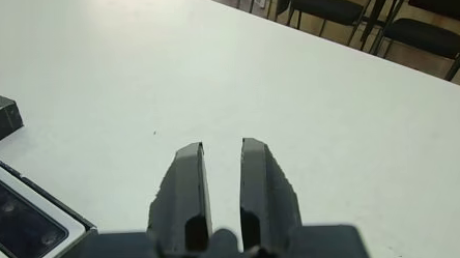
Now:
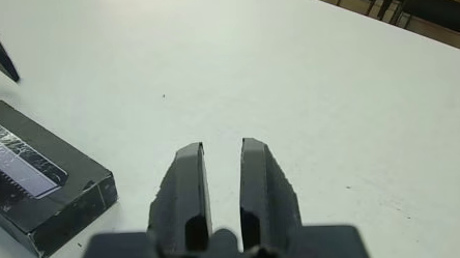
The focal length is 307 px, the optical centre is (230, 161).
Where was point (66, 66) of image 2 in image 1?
[55, 102]
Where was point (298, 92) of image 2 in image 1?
[285, 125]
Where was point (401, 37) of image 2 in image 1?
[382, 67]
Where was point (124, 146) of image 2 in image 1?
[112, 185]
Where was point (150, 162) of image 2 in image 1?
[138, 201]
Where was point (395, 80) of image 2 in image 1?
[377, 110]
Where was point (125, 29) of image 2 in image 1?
[115, 63]
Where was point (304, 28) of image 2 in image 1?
[289, 59]
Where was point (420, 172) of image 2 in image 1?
[404, 204]
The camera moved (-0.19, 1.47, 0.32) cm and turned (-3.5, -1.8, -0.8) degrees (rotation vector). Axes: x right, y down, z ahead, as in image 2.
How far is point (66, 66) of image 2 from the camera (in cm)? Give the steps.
In image 1: (55, 102)
Lens distortion: small
Corrected for the turn = (55, 102) rotated by (3.5, 1.8, 0.8) degrees = (66, 81)
Shift in y = 81 - 66 = 15 px
Pixels from centre = 81 - 161 = -80 px
Depth = (focal length * move down - pixels from centre * move ahead) / shift = (307 * 1.47 - (-80) * 0.32) / 15 = (451.29 - (-25.6)) / 15 = 476.89 / 15 = 31.8 cm
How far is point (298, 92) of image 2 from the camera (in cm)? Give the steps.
In image 1: (285, 125)
Lens distortion: small
Corrected for the turn = (285, 125) rotated by (3.5, 1.8, 0.8) degrees = (296, 106)
Shift in y = 106 - 92 = 14 px
Pixels from centre = 106 - 161 = -55 px
Depth = (focal length * move down - pixels from centre * move ahead) / shift = (307 * 1.47 - (-55) * 0.32) / 14 = (451.29 - (-17.6)) / 14 = 468.89 / 14 = 33.5 cm
